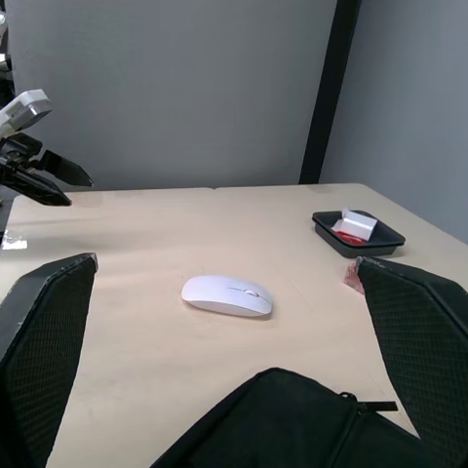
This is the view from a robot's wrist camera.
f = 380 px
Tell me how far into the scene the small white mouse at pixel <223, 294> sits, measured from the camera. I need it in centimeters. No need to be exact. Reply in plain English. The distance from the camera to the small white mouse at pixel <223, 294> is 47 centimeters.
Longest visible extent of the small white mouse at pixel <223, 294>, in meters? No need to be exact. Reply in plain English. Judging from the image, the small white mouse at pixel <223, 294> is about 0.11 meters long.
